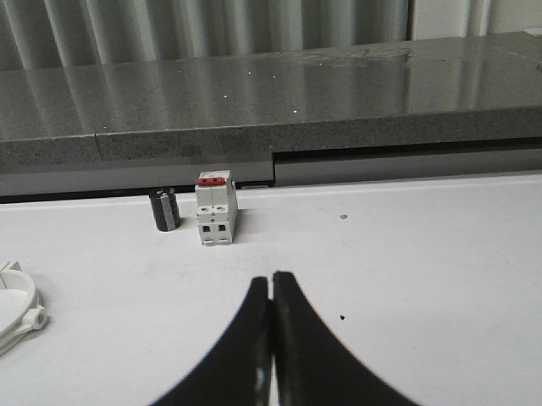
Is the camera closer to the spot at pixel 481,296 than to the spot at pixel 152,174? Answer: yes
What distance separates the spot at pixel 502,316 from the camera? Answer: 0.339 meters
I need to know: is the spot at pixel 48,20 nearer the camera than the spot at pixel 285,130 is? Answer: no
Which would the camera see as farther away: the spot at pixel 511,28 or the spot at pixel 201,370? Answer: the spot at pixel 511,28
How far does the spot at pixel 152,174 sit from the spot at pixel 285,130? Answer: 0.201 meters
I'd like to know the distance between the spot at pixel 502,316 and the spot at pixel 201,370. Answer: 0.342 meters
